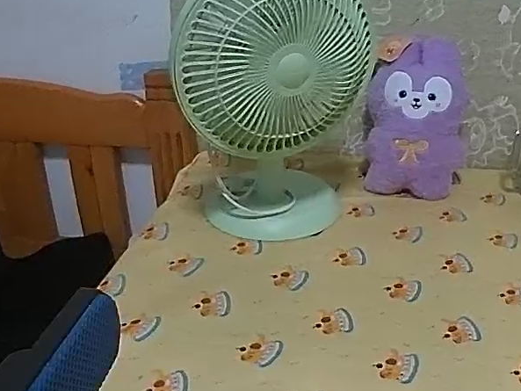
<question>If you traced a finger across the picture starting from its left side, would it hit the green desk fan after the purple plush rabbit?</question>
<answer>no</answer>
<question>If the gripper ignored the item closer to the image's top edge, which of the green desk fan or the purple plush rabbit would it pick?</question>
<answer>the purple plush rabbit</answer>
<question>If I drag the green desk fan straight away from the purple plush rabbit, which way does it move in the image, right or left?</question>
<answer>left</answer>
